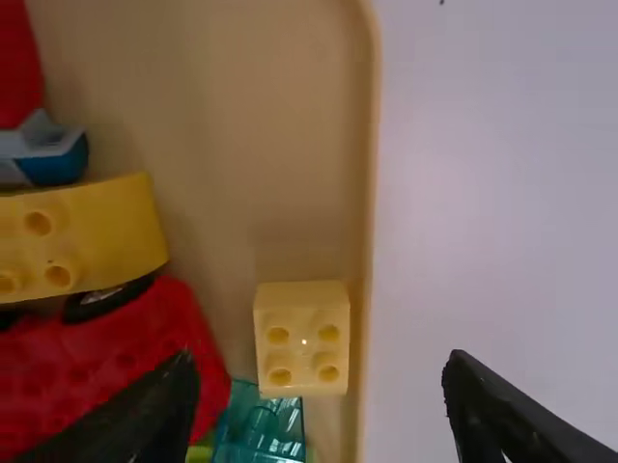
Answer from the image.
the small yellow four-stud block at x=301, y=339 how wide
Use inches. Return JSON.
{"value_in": 1.3}
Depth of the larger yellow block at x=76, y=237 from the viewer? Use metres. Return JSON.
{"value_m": 0.107}
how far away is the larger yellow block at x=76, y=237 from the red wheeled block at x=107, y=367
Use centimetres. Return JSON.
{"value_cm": 4.1}
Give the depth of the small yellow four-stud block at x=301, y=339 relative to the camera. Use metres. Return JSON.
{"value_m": 0.129}
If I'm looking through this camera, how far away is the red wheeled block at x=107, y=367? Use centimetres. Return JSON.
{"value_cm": 11.5}
